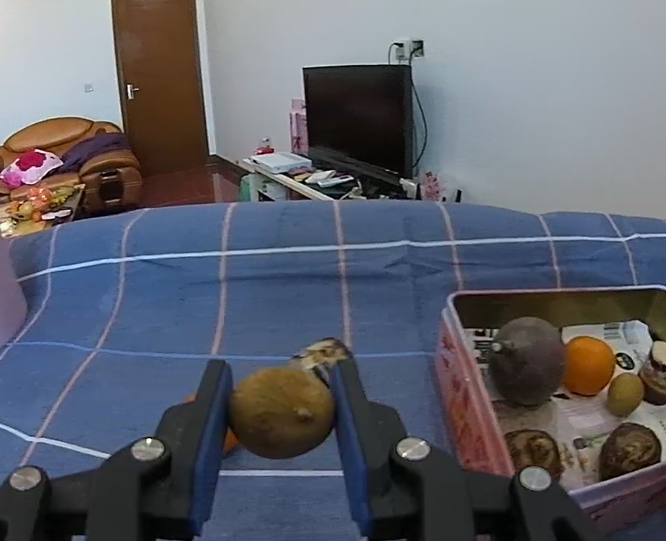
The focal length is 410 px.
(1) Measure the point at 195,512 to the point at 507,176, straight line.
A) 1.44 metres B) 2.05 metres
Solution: A)
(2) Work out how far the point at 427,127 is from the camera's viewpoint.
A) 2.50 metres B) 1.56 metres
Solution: B)
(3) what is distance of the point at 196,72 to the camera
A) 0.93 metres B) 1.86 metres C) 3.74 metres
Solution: C)
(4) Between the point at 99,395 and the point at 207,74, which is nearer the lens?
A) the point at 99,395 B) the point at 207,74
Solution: A)
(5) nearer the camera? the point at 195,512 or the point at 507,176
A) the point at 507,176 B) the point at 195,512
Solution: B)
